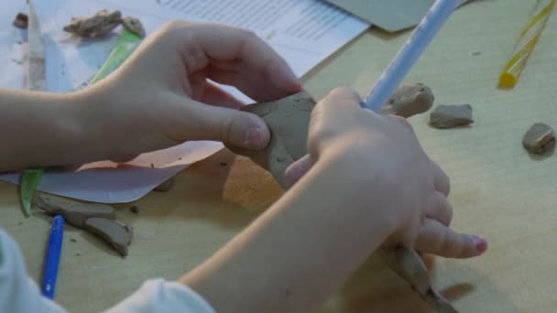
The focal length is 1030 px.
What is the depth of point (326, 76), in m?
0.77
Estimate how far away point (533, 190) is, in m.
0.66
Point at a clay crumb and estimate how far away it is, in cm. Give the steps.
Pixel: (74, 210)
Edge pixels: (36, 203), (114, 216)
Size in pixels = √((114 − 36)² + (216 − 203)²) = 79 px
Physical size ≈ 4.8 cm
Depth = focal length × physical size / size in pixels = 1030 × 4.8 / 79 = 62.6 cm
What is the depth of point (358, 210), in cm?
53.0
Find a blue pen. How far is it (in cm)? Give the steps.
Pixel: (52, 257)
Edge pixels: (47, 296), (60, 215)
Size in pixels = √((60 − 47)² + (296 − 215)²) = 82 px
Physical size ≈ 4.7 cm
Depth = focal length × physical size / size in pixels = 1030 × 4.7 / 82 = 59.0 cm
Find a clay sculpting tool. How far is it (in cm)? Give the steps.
Pixel: (38, 78)
Edge pixels: (24, 211), (125, 28)
Size in pixels = √((125 − 24)² + (211 − 28)²) = 209 px
Physical size ≈ 15.3 cm
Depth = focal length × physical size / size in pixels = 1030 × 15.3 / 209 = 75.4 cm
